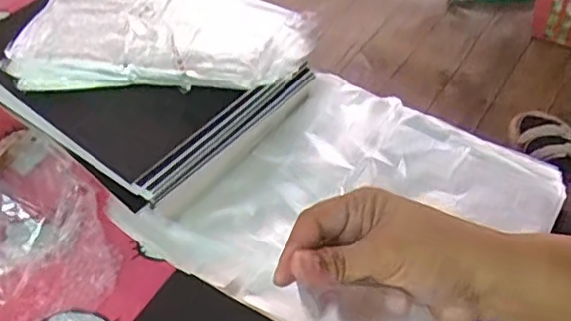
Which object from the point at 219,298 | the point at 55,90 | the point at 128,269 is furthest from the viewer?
the point at 55,90

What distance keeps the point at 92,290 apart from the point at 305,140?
284 millimetres

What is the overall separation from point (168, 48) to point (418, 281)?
1.591 ft

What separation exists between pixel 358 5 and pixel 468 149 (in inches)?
32.03

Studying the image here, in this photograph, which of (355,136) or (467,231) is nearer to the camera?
(467,231)

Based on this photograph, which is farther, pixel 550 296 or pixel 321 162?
pixel 321 162

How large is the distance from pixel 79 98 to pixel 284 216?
296 millimetres

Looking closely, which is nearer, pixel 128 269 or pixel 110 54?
pixel 128 269

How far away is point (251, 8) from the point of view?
2.686 ft

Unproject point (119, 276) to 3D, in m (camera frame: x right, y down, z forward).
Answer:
(-0.174, 0.122, 0.655)

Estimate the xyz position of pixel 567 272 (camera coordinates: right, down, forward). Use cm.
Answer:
(16.1, 6.4, 34.7)

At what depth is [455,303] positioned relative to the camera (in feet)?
1.124

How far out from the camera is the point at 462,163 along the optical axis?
2.269 ft

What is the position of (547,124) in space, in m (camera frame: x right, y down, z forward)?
(0.464, -0.063, 1.072)

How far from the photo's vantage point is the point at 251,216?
2.153 ft

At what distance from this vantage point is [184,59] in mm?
703

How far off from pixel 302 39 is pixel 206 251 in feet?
0.924

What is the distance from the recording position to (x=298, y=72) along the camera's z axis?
0.722 metres

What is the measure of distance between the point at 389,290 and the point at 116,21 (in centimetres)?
57.5

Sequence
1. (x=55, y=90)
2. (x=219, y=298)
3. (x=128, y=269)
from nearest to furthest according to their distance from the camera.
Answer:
1. (x=219, y=298)
2. (x=128, y=269)
3. (x=55, y=90)

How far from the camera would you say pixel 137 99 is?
72.7 centimetres

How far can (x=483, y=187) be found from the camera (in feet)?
2.157

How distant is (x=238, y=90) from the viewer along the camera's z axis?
68.9 cm
